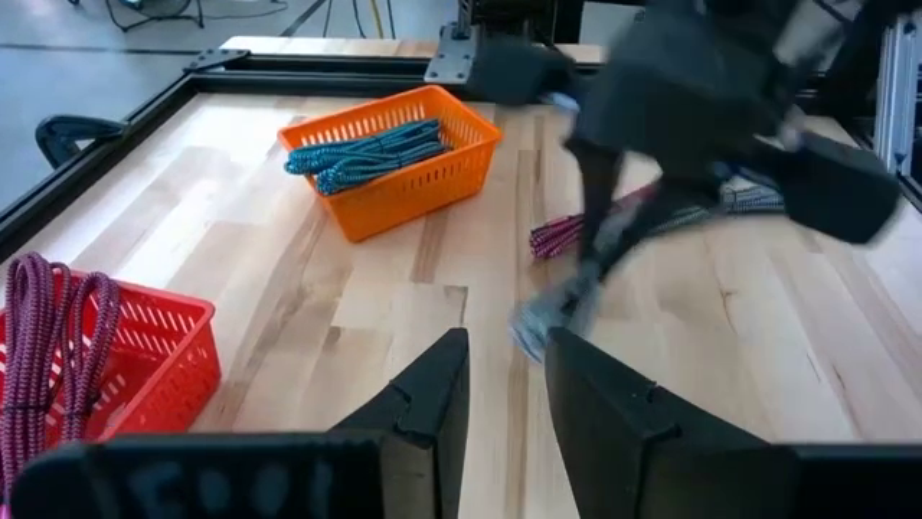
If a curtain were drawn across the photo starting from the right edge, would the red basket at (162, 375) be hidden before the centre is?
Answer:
no
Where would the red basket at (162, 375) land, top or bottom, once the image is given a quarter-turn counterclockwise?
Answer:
bottom
